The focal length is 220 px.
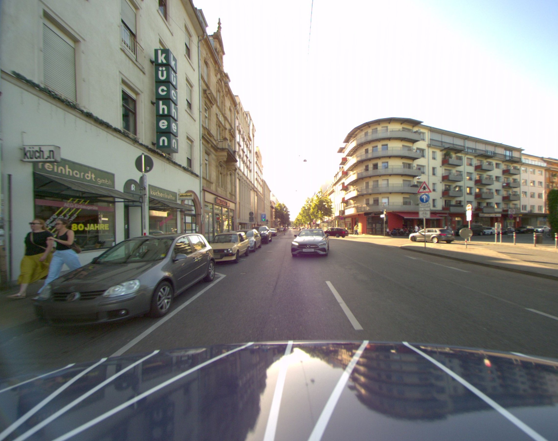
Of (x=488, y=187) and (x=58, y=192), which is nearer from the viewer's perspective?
(x=58, y=192)

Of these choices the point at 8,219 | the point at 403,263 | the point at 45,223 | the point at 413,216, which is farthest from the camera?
the point at 413,216

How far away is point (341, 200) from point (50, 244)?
4575 cm

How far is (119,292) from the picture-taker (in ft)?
11.5

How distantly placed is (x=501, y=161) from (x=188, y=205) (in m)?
62.2

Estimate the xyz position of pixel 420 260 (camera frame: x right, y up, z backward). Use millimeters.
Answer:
(6634, -1851, -10014)

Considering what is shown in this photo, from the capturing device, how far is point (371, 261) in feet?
31.4

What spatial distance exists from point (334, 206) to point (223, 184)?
44000 millimetres

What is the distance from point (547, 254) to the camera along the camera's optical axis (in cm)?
1100

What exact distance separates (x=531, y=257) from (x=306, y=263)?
11009 millimetres

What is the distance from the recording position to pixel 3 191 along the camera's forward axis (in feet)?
18.7

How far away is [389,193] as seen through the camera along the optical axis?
34520 millimetres

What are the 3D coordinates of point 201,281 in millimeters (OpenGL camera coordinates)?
(-2014, -1608, -5891)

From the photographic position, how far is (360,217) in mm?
38187

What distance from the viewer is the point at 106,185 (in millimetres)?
8705

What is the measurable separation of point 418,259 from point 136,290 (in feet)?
36.0

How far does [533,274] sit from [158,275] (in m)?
10.5

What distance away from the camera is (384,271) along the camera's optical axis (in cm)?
739

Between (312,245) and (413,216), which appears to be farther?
(413,216)

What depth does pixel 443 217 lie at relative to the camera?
34680mm

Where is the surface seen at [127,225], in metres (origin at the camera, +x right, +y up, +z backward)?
(-6.80, -0.26, -10.49)

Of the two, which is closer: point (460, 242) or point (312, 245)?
point (312, 245)

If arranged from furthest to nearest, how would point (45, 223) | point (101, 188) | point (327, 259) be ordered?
point (327, 259), point (101, 188), point (45, 223)
